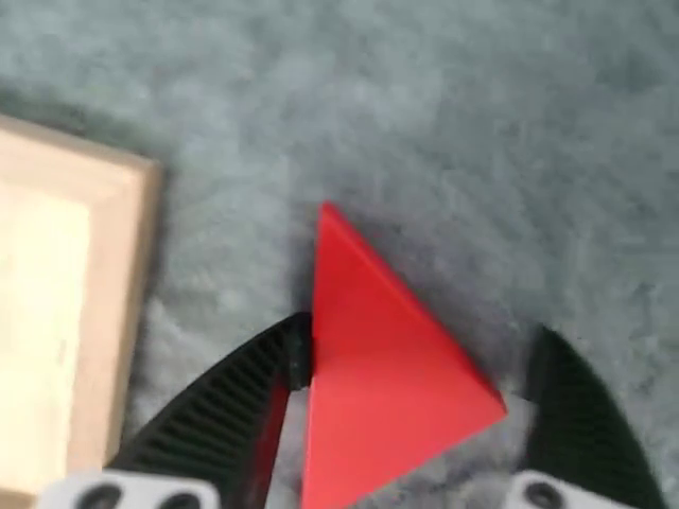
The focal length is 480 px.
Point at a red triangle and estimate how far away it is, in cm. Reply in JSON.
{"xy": [399, 395], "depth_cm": 11.5}
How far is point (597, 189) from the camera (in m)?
0.102
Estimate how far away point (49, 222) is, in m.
0.107
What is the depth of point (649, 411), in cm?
12.3
